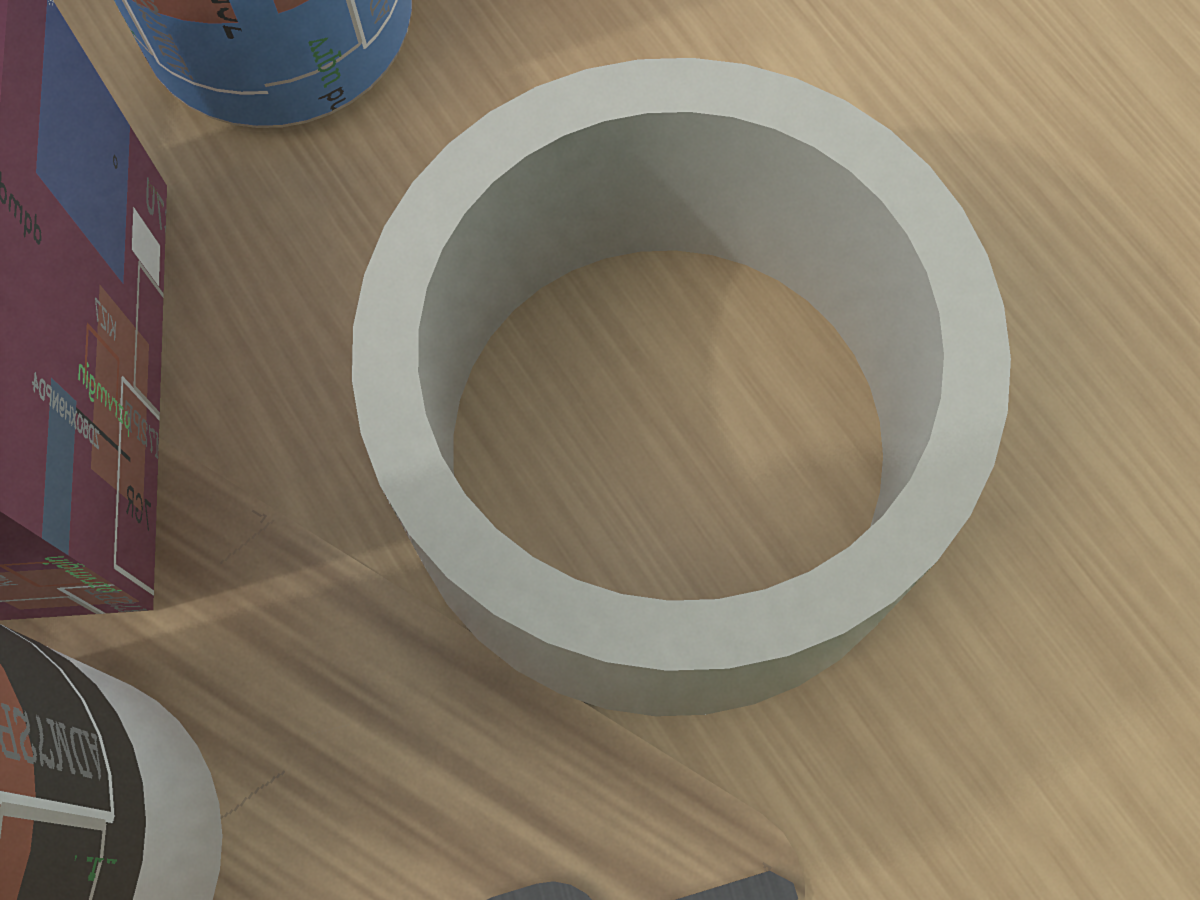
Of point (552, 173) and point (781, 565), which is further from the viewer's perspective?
point (781, 565)

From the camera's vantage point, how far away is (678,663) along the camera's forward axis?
19.0cm

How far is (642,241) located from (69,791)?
5.49 inches

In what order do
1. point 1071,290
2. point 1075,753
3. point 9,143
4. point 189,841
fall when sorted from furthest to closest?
point 1071,290, point 1075,753, point 189,841, point 9,143

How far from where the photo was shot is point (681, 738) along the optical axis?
23.5 cm

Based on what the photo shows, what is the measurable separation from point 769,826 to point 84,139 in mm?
154

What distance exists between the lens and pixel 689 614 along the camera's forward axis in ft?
0.631

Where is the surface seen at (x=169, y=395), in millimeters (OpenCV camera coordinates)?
(-77, -10, 254)

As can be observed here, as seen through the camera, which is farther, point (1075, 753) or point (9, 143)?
point (1075, 753)

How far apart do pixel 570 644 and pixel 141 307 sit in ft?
0.348

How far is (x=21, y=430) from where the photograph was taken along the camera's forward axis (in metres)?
0.189

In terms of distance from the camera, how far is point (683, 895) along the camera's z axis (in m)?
0.227

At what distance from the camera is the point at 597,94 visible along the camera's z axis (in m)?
0.217

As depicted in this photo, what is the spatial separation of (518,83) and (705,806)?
0.140 metres

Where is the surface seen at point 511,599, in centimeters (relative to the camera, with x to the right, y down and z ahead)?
(-1.2, 2.0, 19.3)

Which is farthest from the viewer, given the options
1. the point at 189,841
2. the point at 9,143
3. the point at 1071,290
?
the point at 1071,290

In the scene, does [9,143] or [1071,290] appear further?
[1071,290]

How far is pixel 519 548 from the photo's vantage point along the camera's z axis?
7.69 inches

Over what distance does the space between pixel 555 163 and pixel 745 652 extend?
0.083 meters

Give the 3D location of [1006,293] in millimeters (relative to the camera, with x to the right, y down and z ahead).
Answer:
(74, -29, 259)

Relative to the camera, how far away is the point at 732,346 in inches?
10.10

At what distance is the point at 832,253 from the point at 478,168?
63 mm

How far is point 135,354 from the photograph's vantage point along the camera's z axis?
0.789 ft
